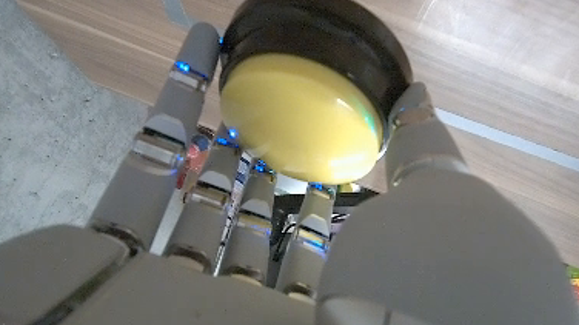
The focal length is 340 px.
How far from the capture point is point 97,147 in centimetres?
67.8

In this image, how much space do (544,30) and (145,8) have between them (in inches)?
12.95

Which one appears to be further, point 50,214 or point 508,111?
point 50,214

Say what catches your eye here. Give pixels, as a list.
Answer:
- button (301, 102)

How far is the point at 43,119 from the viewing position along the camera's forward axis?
536 millimetres

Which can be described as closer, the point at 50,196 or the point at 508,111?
the point at 508,111

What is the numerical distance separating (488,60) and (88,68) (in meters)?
0.533

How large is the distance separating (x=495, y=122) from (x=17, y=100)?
0.576 m

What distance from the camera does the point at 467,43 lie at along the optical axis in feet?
0.781

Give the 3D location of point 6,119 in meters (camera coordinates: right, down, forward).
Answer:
(-0.371, -0.050, 0.477)

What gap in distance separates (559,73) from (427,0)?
0.104m

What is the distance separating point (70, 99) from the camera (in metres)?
0.576

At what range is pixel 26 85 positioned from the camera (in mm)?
491

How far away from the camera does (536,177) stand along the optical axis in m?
0.348

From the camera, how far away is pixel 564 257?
509 mm

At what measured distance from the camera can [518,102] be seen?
0.267 m

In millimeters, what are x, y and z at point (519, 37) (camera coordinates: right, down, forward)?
(148, -73, 220)
